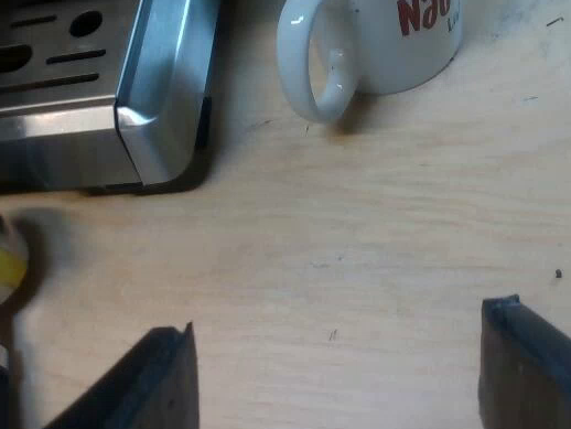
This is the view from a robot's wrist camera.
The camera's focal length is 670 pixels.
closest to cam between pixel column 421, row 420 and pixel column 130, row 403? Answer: pixel column 130, row 403
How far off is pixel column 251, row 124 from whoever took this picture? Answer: 371 mm
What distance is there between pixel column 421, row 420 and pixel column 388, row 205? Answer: 101 mm
